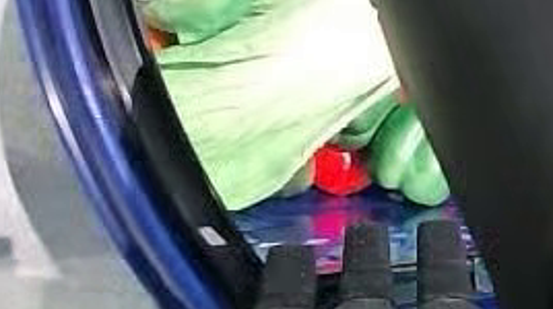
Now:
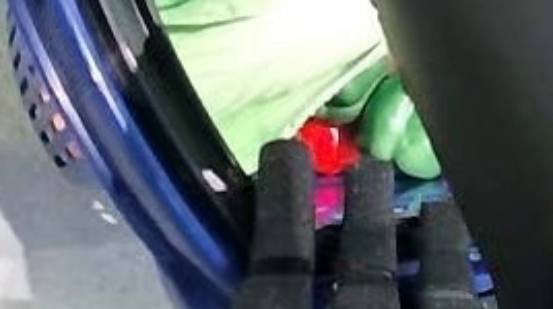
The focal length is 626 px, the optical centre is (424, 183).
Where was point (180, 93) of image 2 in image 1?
[180, 156]
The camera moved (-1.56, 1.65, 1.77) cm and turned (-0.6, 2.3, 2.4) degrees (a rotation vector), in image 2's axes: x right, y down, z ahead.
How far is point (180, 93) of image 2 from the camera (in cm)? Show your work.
Match in image 1: (180, 156)
Lens distortion: small
Corrected for the turn = (180, 156) rotated by (0.6, -2.3, -2.4) degrees = (149, 160)
Shift in y = 160 - 93 = 67 px
Pixels from centre = 160 - 183 = -23 px
Depth = (focal length * move down - pixels from centre * move ahead) / shift = (626 * 1.65 - (-23) * 1.77) / 67 = (1032.9 - (-40.71)) / 67 = 1073.61 / 67 = 16.0 cm
